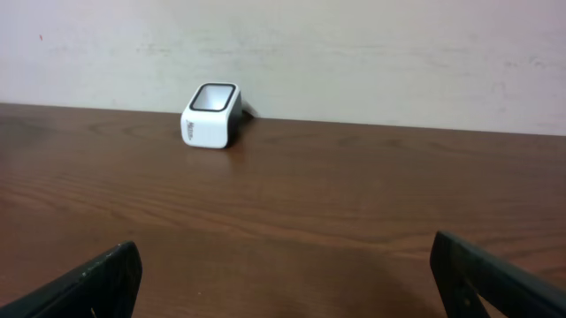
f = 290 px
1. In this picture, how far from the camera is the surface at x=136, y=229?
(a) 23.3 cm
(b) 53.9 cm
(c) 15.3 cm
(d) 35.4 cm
(d)
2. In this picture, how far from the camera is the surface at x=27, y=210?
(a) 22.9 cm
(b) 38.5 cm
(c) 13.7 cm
(b)
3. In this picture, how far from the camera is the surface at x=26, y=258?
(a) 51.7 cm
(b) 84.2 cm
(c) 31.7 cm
(c)
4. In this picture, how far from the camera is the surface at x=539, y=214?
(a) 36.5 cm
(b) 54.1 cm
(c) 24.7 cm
(a)
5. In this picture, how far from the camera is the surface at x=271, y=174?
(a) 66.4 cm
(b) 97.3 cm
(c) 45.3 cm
(c)
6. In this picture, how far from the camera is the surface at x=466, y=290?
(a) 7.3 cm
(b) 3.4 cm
(a)
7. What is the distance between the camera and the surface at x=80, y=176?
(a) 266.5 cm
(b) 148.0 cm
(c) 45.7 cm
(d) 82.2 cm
(c)
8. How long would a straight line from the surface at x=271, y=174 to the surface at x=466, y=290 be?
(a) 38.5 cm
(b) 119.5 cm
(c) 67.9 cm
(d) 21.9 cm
(a)
